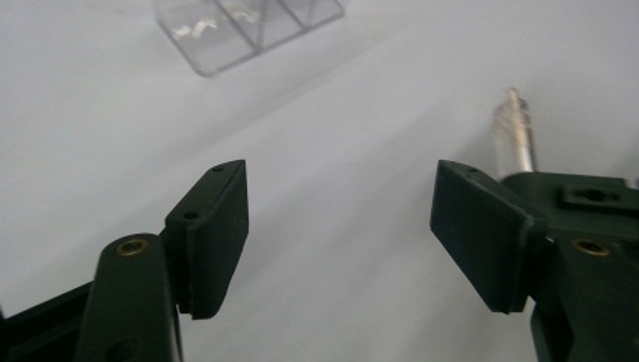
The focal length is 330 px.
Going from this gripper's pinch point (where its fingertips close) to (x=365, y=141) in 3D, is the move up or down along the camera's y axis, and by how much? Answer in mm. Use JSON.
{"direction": "up", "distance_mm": 32}

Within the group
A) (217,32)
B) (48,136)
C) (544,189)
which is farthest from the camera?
(217,32)

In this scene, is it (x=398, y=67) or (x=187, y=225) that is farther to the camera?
(x=398, y=67)

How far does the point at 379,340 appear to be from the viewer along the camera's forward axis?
171 millimetres

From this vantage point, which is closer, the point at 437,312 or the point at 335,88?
the point at 437,312

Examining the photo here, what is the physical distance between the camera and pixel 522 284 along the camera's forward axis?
73mm

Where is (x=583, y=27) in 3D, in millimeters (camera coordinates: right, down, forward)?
(268, -154, 326)

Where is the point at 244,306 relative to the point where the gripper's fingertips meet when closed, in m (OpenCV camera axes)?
(-0.047, 0.057, 0.050)

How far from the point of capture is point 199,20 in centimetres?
21.6

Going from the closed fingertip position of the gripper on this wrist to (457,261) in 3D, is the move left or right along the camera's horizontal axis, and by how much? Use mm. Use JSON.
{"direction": "right", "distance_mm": 30}

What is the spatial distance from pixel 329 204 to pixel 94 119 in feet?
0.46

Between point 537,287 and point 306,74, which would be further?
point 306,74

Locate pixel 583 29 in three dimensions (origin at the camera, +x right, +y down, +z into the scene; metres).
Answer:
(0.267, -0.152, 0.325)

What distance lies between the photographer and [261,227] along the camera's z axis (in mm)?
179

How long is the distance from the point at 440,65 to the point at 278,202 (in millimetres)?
173

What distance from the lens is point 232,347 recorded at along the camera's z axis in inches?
6.09

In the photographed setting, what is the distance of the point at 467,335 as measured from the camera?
0.18m

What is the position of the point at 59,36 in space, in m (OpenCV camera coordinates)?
(-0.154, -0.085, 0.193)

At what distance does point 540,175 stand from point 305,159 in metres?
0.12

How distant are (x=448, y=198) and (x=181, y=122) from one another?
6.13 inches

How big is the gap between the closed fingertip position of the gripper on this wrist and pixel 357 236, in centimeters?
8.2

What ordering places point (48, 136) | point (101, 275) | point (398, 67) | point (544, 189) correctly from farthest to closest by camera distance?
point (398, 67) → point (48, 136) → point (544, 189) → point (101, 275)

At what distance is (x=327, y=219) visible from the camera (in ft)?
0.62

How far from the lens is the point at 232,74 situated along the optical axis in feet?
0.69

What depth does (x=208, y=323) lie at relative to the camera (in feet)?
0.51

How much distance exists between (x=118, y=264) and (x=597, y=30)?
1.487 feet

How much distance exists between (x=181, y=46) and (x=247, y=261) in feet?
0.46
